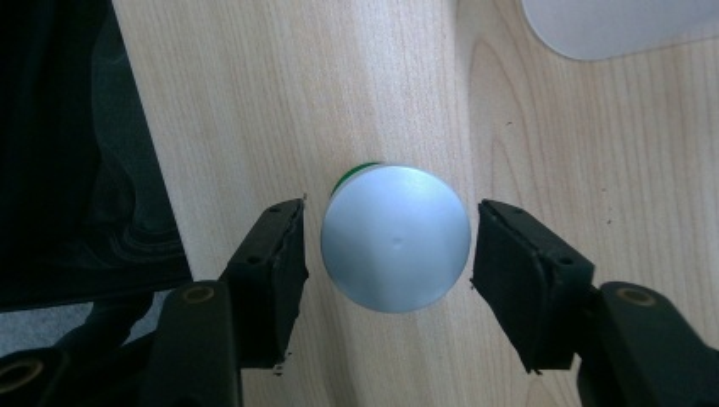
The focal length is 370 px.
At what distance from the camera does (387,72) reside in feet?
0.469

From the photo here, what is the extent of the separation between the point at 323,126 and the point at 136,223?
17.9 centimetres

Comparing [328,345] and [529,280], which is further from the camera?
[328,345]

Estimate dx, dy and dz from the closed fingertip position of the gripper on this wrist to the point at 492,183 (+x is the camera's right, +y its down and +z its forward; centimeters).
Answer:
(4.6, -1.4, 3.8)

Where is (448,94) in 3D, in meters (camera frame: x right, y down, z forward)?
(0.035, -0.043, 0.145)

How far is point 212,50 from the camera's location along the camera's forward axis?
0.139 meters

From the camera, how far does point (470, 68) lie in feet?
0.473

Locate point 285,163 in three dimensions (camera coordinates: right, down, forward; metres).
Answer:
(-0.029, -0.016, 0.146)

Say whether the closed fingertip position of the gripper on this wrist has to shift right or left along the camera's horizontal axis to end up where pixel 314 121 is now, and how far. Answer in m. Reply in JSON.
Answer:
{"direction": "left", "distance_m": 0.026}

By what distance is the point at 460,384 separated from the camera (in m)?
0.162

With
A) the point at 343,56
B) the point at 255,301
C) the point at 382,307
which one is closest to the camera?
the point at 255,301

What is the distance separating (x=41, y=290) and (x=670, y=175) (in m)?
0.422

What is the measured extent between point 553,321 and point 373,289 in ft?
0.143

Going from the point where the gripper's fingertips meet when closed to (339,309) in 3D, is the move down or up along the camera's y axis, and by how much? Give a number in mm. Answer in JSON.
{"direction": "down", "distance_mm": 38}

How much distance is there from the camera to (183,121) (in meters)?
0.143

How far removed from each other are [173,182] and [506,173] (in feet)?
0.439

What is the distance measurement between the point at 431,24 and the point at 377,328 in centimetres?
12.5

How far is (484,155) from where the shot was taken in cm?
14.9

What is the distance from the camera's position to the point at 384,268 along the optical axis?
9.7 centimetres

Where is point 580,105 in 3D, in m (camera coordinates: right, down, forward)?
(0.090, -0.039, 0.148)

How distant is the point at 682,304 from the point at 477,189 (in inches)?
4.25

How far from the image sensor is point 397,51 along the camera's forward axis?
0.142 metres

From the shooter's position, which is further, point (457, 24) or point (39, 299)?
point (39, 299)

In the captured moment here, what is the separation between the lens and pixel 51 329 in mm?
635

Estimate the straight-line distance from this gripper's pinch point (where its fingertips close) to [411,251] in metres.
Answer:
0.017

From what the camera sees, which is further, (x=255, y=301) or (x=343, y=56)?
(x=343, y=56)

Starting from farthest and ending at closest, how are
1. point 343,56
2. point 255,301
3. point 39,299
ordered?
1. point 39,299
2. point 343,56
3. point 255,301
